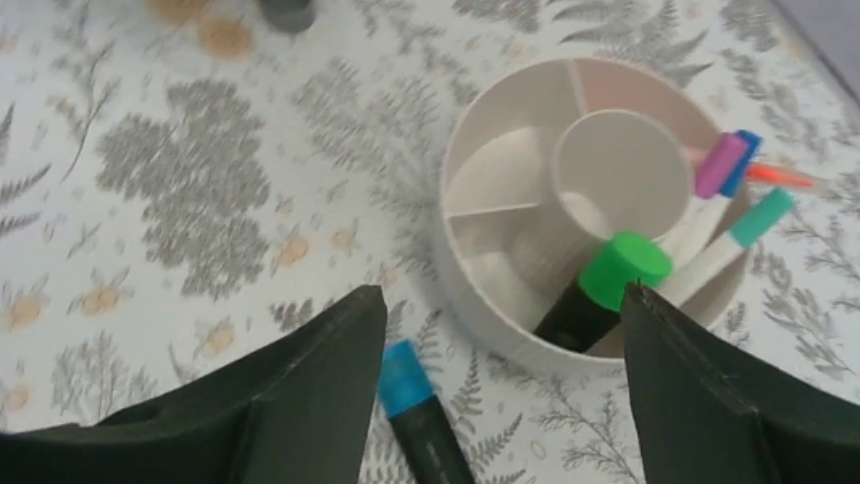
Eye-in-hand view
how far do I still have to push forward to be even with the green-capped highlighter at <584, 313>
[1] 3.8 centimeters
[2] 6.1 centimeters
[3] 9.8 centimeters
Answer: 2
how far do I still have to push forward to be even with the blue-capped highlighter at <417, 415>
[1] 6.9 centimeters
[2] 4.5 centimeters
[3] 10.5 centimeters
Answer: 2
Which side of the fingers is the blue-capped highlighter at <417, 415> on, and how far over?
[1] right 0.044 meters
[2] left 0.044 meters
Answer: 2
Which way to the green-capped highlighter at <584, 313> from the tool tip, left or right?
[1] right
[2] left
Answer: 1
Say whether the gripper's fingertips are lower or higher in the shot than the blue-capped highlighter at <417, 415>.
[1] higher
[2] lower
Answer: 1
